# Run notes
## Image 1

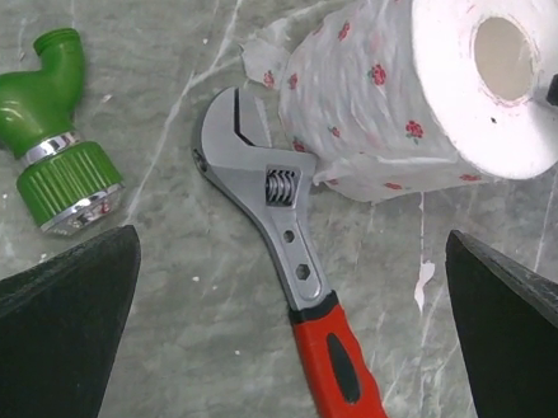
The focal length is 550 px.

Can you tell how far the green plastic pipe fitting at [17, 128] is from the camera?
226 millimetres, roughly.
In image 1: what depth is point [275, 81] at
I'd say 310 millimetres.
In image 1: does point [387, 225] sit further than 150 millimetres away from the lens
yep
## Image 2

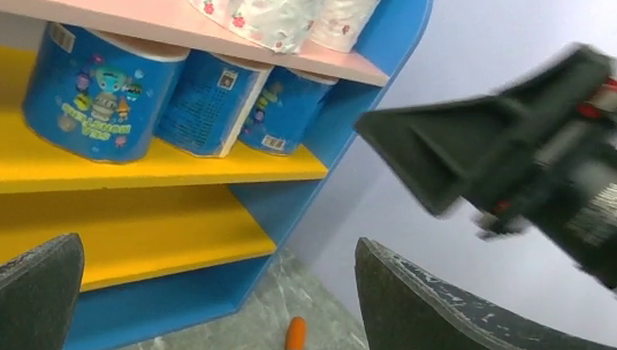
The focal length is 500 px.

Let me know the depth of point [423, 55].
808 millimetres or so.
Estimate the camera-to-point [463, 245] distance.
That's 795 millimetres.
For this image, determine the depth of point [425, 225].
It's about 825 millimetres away.
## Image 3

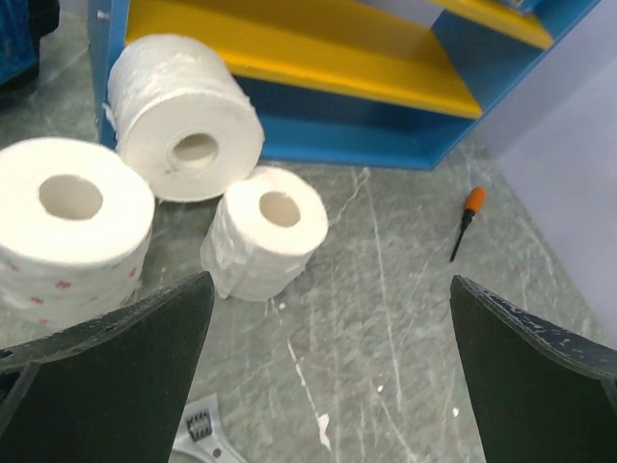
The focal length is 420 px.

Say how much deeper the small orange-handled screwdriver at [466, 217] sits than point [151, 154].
Roughly 339 millimetres farther from the camera.
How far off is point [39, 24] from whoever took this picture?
It's 417 millimetres away.
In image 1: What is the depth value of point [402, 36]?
The camera is 216 millimetres from point [402, 36].
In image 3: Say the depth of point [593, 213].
717 millimetres or so.
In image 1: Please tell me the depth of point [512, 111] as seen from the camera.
That's 234 millimetres.
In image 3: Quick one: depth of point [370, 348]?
Roughly 482 millimetres.
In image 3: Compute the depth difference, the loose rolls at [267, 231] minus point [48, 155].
Around 60 millimetres, I think.
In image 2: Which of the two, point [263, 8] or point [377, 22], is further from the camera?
point [377, 22]
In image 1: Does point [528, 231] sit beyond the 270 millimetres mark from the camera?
yep
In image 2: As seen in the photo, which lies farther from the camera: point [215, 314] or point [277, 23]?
That's point [215, 314].
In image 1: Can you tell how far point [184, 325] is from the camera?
It's roughly 279 millimetres from the lens.
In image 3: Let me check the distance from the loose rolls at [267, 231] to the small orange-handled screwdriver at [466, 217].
432 millimetres
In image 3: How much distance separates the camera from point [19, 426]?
About 65 millimetres from the camera.
